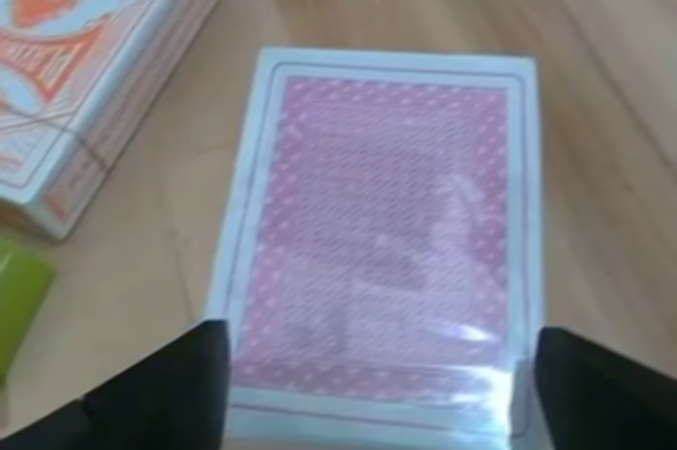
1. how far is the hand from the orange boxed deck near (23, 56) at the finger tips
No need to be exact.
approximately 5 in
